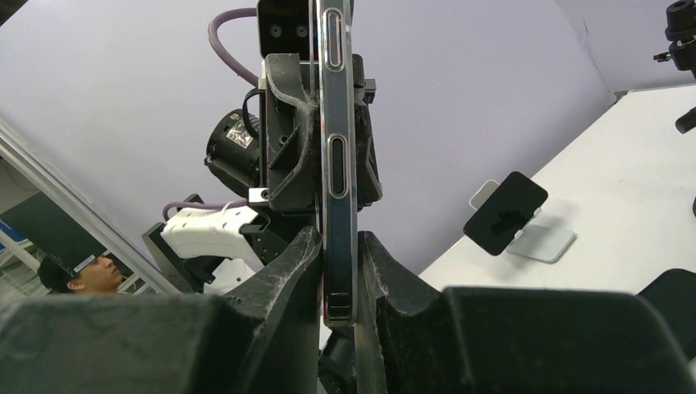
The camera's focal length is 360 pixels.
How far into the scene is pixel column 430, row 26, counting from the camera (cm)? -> 74.0
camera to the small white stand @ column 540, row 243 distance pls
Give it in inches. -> 22.8
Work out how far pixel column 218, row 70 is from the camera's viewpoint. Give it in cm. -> 69.7
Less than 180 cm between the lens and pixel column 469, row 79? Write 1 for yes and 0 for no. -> 1
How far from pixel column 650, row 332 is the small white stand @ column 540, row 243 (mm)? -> 624
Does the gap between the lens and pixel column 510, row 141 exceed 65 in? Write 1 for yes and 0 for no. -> 0
